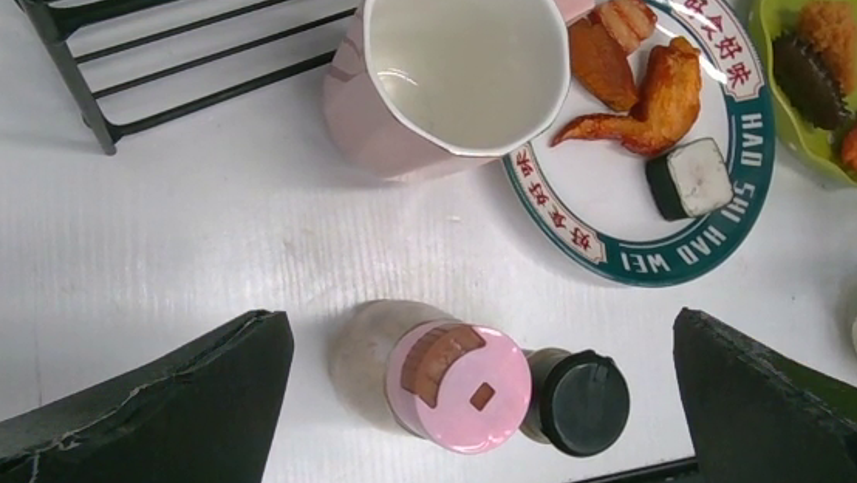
(1) From the viewpoint of someone looking out from the camera, is the lettered plate @ (579, 178) on their right or left?
Solution: right
(2) Which of the pink-lidded jar or the pink mug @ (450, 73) leaves more empty space between itself and the bottom of the image?
Solution: the pink mug
(3) If you ran np.fliplr on the photo, which side would the lettered plate @ (579, 178) appear on, left or right?
Solution: left
